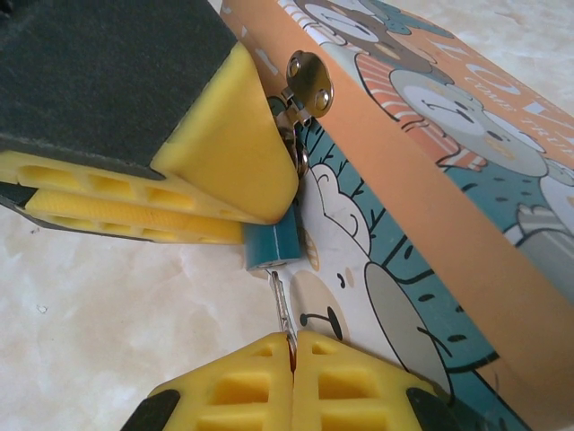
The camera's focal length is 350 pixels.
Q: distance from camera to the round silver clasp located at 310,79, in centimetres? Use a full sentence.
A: Seen from the camera, the round silver clasp located at 310,79 lies at a depth of 8.6 centimetres.
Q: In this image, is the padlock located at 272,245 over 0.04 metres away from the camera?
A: Yes
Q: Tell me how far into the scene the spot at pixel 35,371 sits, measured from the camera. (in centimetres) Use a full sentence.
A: The spot at pixel 35,371 lies at roughly 16.9 centimetres from the camera.
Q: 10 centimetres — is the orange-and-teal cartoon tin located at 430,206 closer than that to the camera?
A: Yes
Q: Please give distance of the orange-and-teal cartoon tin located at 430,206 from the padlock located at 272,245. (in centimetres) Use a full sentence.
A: As the crow flies, the orange-and-teal cartoon tin located at 430,206 to the padlock located at 272,245 is 4.5 centimetres.
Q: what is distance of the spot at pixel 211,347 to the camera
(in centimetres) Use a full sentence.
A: Along the camera's viewing axis, the spot at pixel 211,347 is 16.9 centimetres out.
